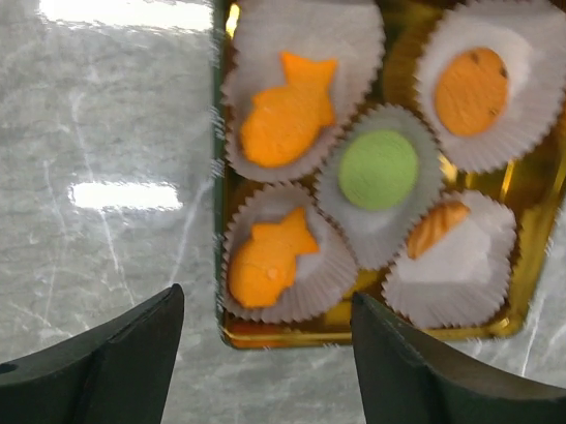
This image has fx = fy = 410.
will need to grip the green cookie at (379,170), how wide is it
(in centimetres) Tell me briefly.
The green cookie at (379,170): about 4.2 centimetres.
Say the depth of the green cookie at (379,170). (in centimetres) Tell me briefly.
21.5 centimetres, roughly.
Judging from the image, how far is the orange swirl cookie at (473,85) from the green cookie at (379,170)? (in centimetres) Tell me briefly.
Around 6.4 centimetres.
